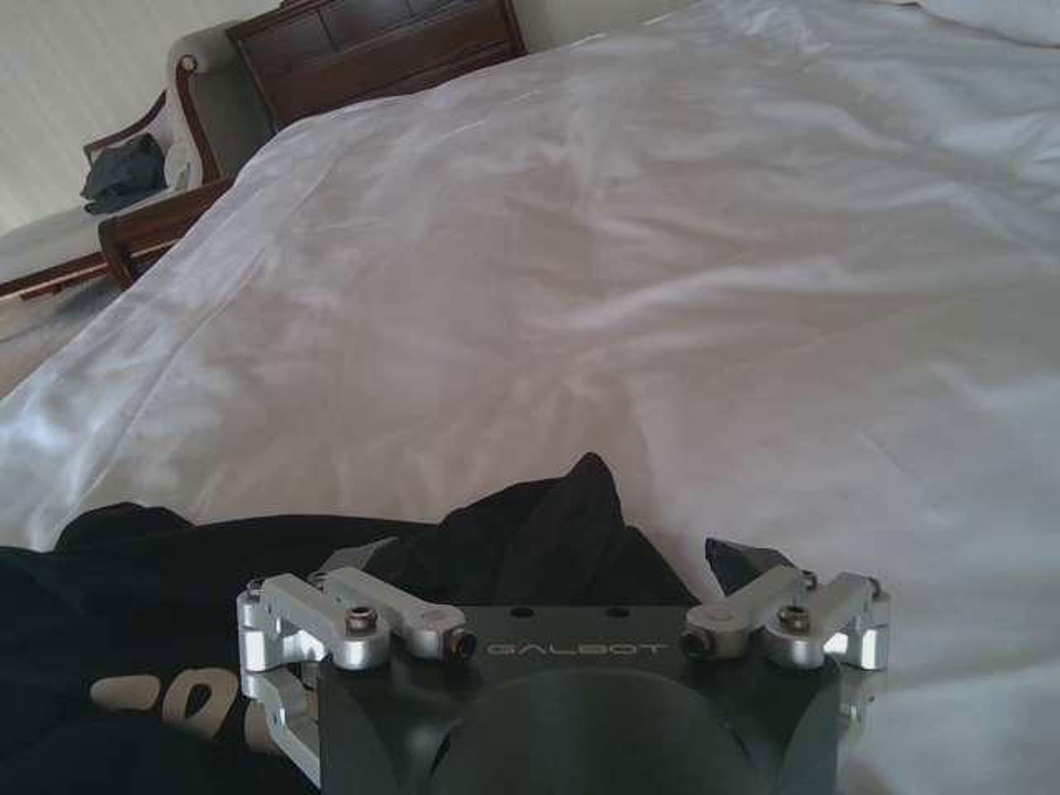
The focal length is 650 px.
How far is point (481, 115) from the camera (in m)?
1.010
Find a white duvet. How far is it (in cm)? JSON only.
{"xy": [731, 247], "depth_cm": 47.9}
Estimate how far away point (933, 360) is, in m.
0.330
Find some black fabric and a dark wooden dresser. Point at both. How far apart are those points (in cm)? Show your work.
Black fabric: at (126, 173), depth ~ 290.9 cm
Dark wooden dresser: at (318, 57), depth ~ 270.7 cm
Gap across the image ~ 102.4 cm
Depth gap = 290.9 - 270.7 = 20.2 cm
Straight-line distance = sqrt(gap across the image**2 + depth gap**2) = sqrt(102.4**2 + 20.2**2) = 104.4 cm
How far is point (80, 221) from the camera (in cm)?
306.4
